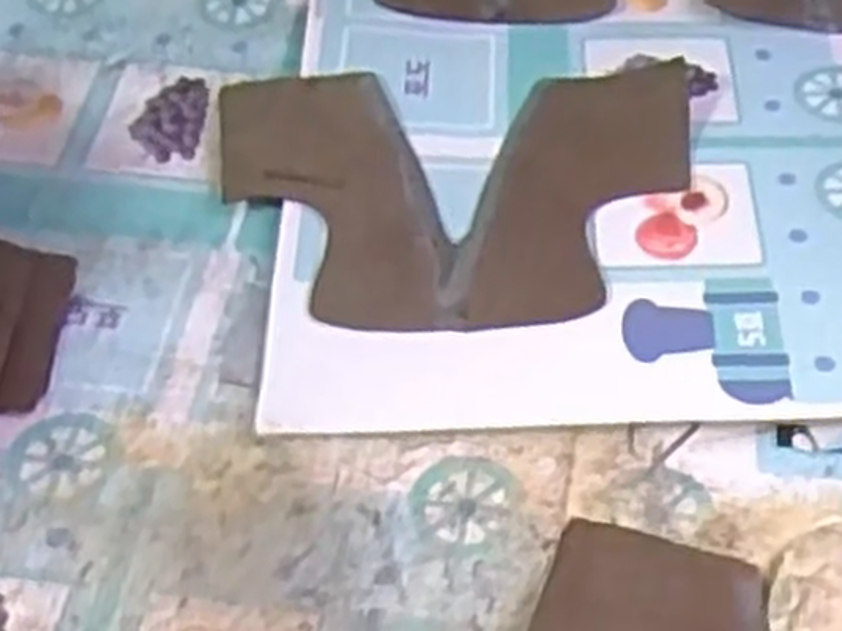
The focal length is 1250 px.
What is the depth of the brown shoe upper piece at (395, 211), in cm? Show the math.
Edges: (223, 200), (689, 179)
Real size ≈ 19.4 cm
Size in pixels = √((689 − 223)² + (200 − 179)²) = 466 px
Distance = focal length × real size / size in pixels = 1250 × 19.4 / 466 = 52.0 cm
